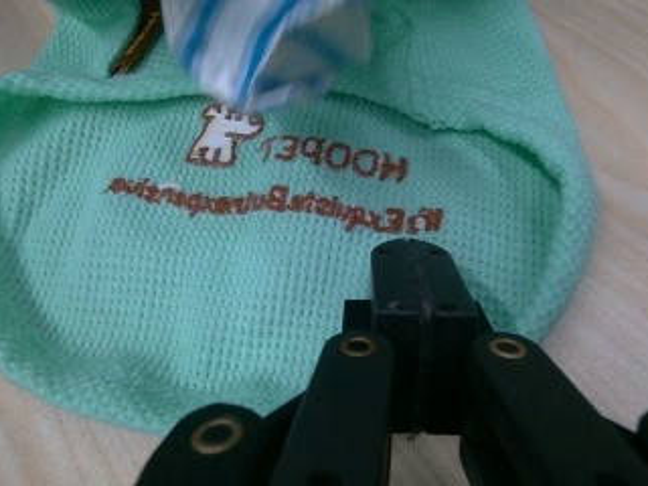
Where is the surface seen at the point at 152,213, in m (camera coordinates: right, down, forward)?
(-0.040, -0.007, 0.109)

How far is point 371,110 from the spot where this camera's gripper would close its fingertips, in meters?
0.051

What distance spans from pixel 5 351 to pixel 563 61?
0.169 meters

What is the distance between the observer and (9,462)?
0.117 m

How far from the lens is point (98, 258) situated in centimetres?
10.5

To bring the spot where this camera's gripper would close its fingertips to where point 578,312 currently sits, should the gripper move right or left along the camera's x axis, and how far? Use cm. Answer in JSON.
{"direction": "right", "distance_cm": 4.6}

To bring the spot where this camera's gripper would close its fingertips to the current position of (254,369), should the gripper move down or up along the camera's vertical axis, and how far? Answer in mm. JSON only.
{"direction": "down", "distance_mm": 20}

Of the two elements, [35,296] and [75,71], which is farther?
[75,71]

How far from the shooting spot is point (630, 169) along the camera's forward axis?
0.385ft

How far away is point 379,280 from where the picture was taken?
0.267 ft

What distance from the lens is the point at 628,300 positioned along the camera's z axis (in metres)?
0.105

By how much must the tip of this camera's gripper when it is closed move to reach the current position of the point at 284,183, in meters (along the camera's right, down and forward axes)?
(-0.029, -0.023, 0.013)

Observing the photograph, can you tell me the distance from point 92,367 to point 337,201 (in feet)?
0.210

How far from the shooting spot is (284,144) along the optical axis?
0.130 m

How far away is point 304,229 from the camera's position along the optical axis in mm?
99

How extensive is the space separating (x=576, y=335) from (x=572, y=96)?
0.074 metres

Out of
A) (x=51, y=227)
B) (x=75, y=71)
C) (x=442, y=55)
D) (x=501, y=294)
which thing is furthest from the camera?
(x=75, y=71)

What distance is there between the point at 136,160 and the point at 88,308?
0.040 meters

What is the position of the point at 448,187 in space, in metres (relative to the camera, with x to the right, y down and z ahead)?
(0.030, -0.013, 0.103)

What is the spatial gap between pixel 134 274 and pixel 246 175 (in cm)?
3.6

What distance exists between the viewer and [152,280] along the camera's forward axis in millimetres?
102

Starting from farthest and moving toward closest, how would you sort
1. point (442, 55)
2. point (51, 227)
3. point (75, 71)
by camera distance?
point (75, 71), point (442, 55), point (51, 227)

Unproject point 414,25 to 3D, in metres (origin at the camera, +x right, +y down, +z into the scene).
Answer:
(0.031, -0.074, 0.146)

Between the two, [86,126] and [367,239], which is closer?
[367,239]

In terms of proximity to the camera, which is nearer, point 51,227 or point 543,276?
point 543,276

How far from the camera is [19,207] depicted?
119mm

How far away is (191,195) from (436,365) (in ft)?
0.234
